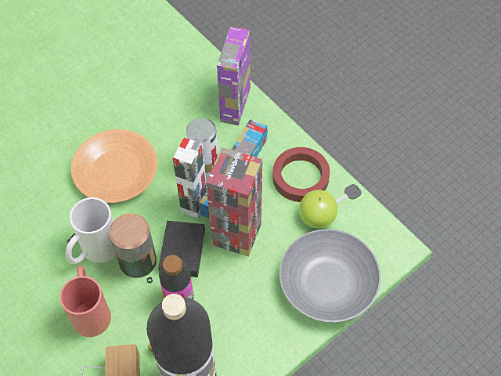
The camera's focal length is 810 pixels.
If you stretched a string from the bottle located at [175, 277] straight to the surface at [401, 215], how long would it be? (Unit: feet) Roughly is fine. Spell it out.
Four feet.
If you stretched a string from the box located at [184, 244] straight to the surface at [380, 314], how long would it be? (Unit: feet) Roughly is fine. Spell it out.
Four feet.
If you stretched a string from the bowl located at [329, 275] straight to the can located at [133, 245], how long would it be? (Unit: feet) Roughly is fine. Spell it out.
One foot.
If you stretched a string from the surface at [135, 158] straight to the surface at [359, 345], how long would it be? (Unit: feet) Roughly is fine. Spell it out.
Three feet.
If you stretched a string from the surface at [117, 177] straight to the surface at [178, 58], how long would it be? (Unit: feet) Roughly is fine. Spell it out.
One foot.
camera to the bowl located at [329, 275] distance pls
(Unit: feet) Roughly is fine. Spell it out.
Five feet.
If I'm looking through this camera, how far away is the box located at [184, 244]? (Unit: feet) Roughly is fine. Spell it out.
Five feet.
